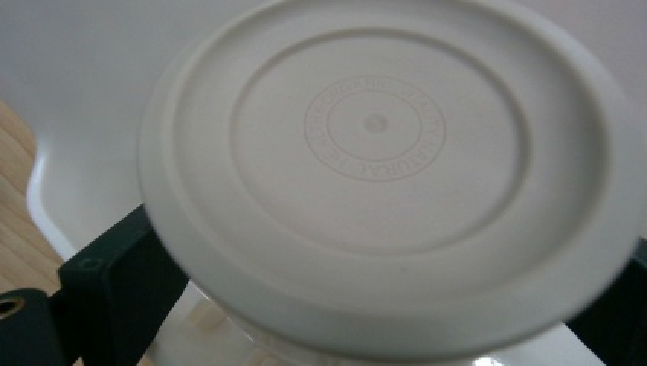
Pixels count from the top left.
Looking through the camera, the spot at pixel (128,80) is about 0.11 m away.
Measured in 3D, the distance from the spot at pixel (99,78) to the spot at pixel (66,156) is 0.03 m.
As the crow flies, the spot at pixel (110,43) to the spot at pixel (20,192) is 0.11 m.
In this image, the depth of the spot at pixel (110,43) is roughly 0.10 m.
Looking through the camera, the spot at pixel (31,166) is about 0.17 m away.
